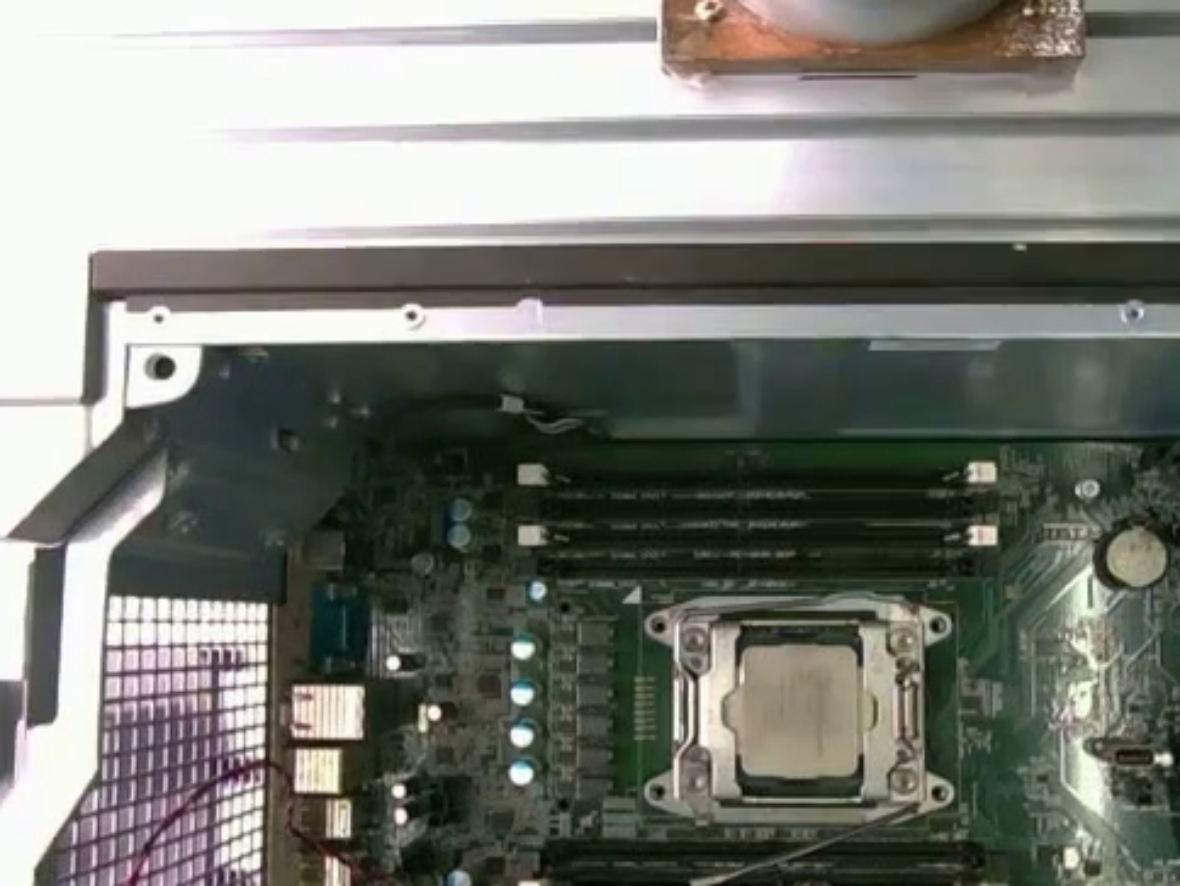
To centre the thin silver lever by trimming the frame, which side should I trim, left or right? left
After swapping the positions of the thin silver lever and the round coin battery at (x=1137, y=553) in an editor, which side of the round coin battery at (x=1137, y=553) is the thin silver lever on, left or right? right
